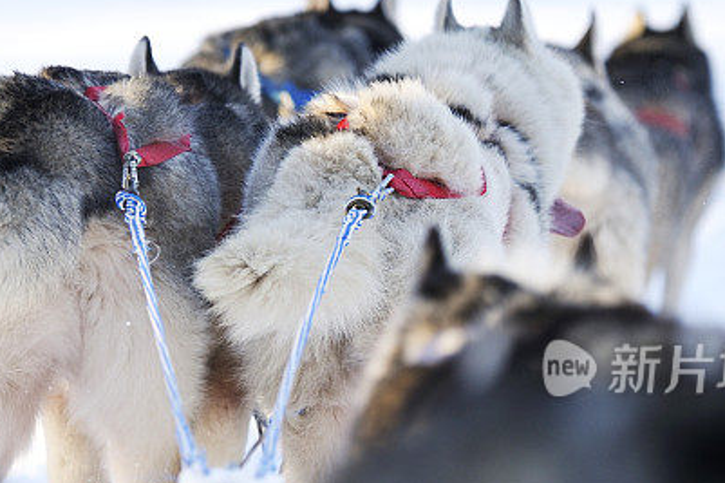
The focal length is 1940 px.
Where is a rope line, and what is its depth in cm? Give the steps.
Pixel: (156, 321)
Edge pixels: (127, 158), (192, 465)
Span in the image = √((192 − 127)² + (465 − 158)²) = 314 px
Physical span ≈ 29.1 cm
Distance from the camera = focal length × physical span / span in the image = 1940 × 29.1 / 314 = 179.8 cm
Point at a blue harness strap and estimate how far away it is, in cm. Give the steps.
Pixel: (304, 326)
Edge pixels: (257, 471), (387, 174)
Span in the image = √((387 − 257)² + (471 − 174)²) = 324 px
Physical span ≈ 29.3 cm
Distance from the camera = focal length × physical span / span in the image = 1940 × 29.3 / 324 = 175.4 cm
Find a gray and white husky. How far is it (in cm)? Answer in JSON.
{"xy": [76, 321], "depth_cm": 195.1}
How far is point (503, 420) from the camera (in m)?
1.018
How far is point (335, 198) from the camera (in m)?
1.817
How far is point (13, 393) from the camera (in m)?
1.952
